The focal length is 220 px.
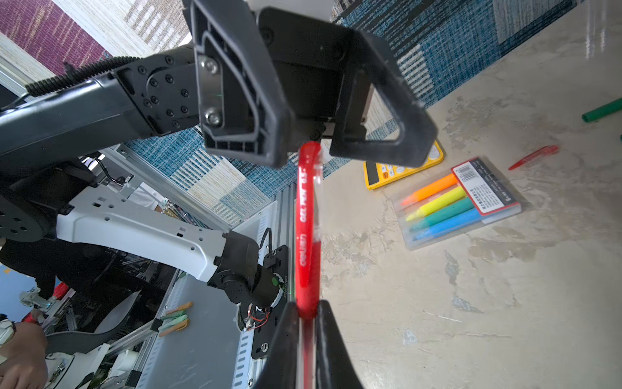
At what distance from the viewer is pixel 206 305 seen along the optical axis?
0.57 meters

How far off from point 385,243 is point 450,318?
0.12 m

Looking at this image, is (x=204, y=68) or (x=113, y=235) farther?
(x=113, y=235)

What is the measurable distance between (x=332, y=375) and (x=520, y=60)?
58.3cm

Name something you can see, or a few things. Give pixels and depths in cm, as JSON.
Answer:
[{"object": "pen cap", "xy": [305, 215], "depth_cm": 7.8}]

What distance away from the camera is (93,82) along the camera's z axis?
18.5cm

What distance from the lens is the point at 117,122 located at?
19.9 centimetres

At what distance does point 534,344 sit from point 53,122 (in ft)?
1.55

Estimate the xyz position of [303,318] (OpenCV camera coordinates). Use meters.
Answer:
(-0.002, 0.045, 0.085)

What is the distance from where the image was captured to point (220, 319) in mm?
503

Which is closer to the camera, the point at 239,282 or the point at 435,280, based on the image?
the point at 435,280

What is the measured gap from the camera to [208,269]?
1.079 ft

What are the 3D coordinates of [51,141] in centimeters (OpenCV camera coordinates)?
(-24.0, -4.4, 20.5)

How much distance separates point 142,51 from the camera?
1.528ft

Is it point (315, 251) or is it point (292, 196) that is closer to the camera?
point (315, 251)

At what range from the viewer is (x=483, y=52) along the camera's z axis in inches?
19.27

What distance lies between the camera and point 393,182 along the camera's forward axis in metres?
0.42

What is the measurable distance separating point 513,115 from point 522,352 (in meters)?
0.32
